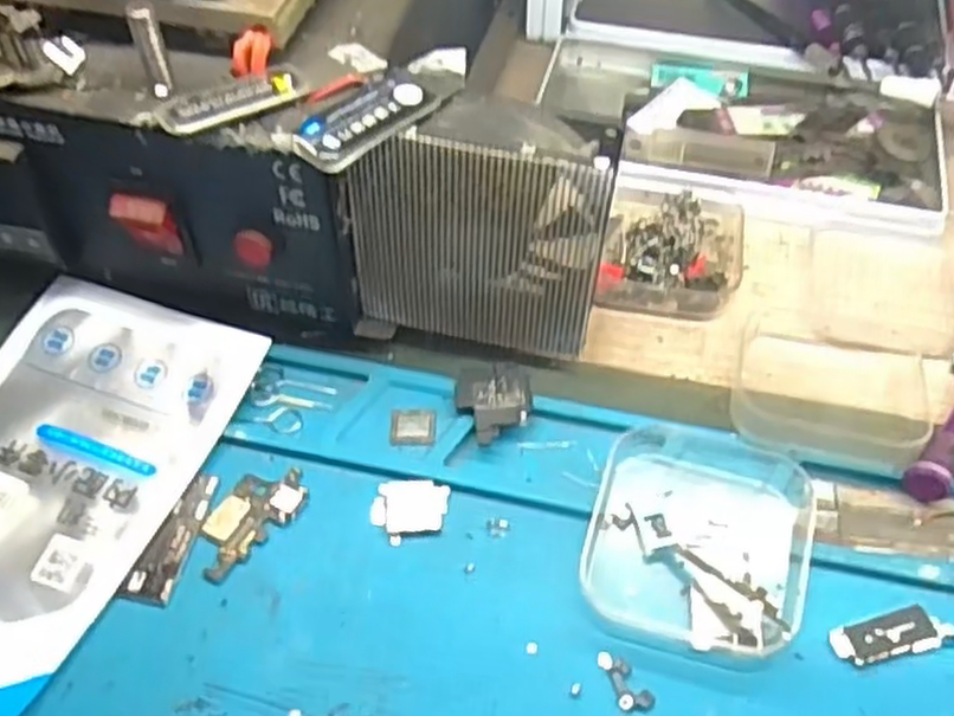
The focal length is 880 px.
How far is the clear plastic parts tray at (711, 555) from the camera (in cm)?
26.4
